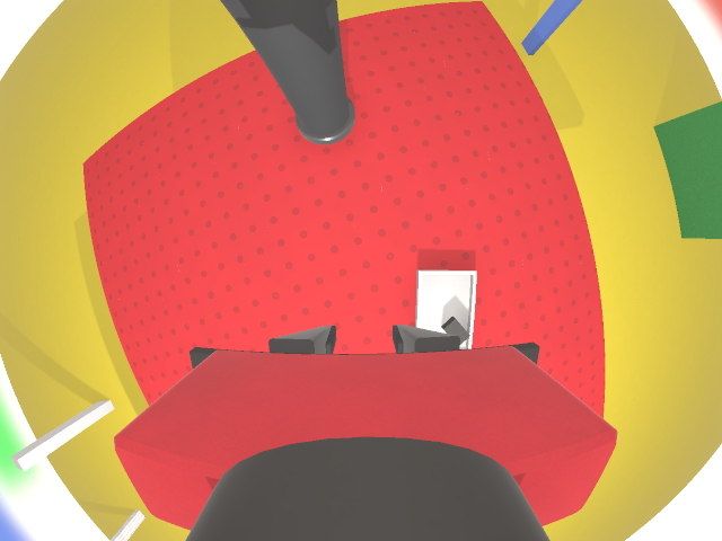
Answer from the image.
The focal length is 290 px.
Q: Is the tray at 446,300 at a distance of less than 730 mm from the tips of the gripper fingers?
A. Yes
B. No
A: A
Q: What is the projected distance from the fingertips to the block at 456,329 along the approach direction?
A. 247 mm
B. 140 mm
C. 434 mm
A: A
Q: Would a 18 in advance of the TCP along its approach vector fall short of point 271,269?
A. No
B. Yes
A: A
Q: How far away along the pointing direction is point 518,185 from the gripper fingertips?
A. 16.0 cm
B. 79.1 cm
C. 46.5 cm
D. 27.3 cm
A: D
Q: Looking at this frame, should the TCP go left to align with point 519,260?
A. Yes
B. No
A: B
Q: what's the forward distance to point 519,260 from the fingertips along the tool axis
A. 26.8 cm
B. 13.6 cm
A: A
